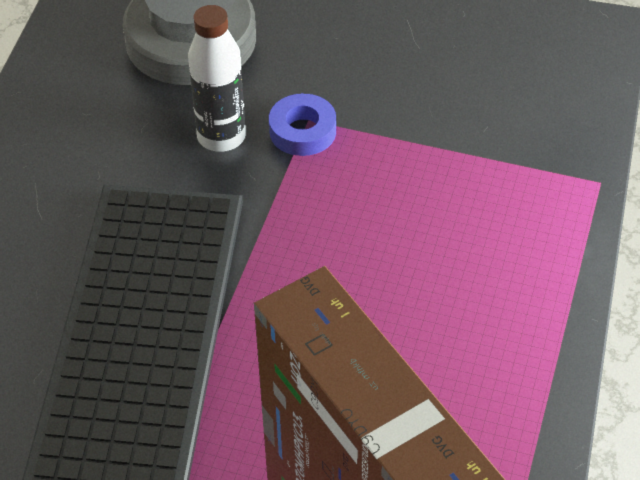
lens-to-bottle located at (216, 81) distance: 1.33m
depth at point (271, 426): 1.03m
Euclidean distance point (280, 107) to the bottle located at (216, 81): 0.10m
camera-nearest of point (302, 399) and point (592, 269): point (302, 399)
